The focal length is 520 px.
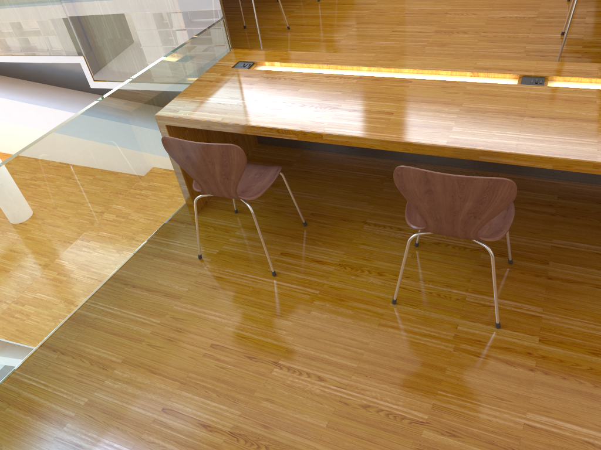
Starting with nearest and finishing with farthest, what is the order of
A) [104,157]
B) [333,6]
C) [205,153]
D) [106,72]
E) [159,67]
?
[205,153] → [104,157] → [159,67] → [106,72] → [333,6]

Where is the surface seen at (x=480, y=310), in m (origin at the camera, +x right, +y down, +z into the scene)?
(0.72, 0.34, 2.07)

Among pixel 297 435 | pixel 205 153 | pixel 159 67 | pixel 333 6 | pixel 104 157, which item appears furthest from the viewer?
pixel 333 6

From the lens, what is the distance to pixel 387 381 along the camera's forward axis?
189 centimetres

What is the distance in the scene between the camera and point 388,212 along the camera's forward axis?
8.55ft

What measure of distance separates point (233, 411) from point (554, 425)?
1.09 m

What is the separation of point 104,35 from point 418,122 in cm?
216

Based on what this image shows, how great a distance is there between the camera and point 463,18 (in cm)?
340

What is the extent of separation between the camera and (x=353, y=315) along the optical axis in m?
2.14

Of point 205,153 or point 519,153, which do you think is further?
point 205,153

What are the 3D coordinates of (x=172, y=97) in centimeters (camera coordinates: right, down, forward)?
(-65, -65, 263)

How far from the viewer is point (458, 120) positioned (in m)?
2.04

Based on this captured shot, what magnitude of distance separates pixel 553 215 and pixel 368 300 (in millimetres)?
990

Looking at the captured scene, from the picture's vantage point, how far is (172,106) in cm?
249

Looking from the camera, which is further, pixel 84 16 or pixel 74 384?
pixel 84 16

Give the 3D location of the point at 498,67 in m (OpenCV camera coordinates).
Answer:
(0.89, -0.71, 2.33)

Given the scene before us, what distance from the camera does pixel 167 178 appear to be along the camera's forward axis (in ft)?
8.95

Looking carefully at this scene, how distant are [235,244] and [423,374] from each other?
1.13 meters

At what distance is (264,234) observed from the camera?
2612 millimetres

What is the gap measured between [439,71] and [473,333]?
46.7 inches

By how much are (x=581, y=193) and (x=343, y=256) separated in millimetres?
1200

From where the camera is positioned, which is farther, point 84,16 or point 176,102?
point 84,16

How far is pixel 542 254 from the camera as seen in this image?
2253mm
